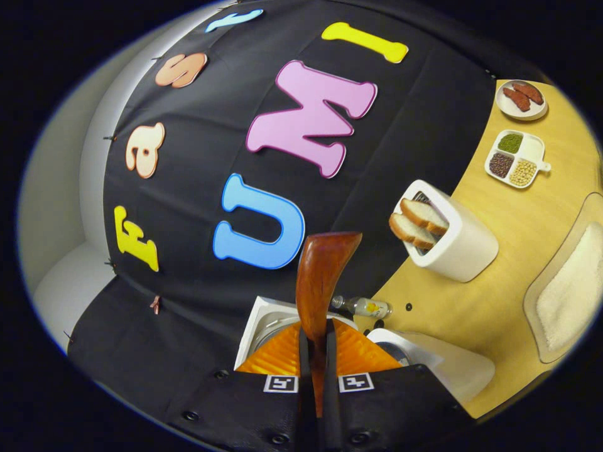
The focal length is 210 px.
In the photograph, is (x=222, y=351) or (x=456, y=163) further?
(x=222, y=351)

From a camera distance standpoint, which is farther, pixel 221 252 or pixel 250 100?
pixel 221 252

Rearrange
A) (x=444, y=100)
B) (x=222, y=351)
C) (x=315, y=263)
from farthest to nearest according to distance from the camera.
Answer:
(x=222, y=351) → (x=444, y=100) → (x=315, y=263)

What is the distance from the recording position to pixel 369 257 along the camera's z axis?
0.654 metres

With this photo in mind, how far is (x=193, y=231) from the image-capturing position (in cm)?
62.9

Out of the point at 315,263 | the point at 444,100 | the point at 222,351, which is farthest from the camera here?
the point at 222,351

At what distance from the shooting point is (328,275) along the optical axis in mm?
97

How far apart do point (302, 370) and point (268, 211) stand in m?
0.573

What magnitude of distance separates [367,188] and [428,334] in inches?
19.54

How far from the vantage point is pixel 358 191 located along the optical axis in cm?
57.0

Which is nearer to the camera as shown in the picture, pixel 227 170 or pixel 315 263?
pixel 315 263

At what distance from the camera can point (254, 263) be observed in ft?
2.174

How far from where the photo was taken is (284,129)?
0.516m

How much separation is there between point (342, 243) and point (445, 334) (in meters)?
0.451

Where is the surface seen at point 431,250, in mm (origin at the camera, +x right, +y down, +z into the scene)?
(228, 49, 298)

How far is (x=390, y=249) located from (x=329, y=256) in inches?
24.37

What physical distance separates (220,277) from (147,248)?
366 millimetres

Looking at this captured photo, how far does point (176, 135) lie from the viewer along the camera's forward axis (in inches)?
21.07

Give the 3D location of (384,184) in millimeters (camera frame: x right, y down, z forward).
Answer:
(245, -141, 552)

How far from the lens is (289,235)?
25.33 inches

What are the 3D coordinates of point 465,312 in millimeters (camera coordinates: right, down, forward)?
(344, 210, 278)

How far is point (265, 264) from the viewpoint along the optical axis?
664 millimetres

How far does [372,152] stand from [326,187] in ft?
0.592
